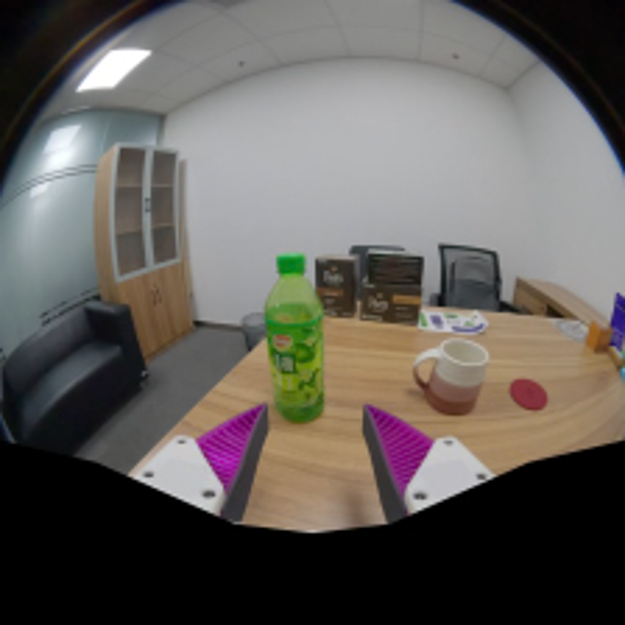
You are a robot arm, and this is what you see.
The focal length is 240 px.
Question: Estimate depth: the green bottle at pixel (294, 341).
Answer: 0.24 m.

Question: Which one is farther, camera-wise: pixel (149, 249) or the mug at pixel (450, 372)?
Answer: Pixel (149, 249).

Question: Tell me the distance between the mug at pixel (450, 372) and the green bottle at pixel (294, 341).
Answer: 0.19 m.

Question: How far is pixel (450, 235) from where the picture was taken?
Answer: 1.47 m.

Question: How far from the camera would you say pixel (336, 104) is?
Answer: 1.33 m.

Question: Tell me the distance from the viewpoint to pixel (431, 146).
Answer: 1.27 m.

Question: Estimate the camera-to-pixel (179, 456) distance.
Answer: 0.07 m.

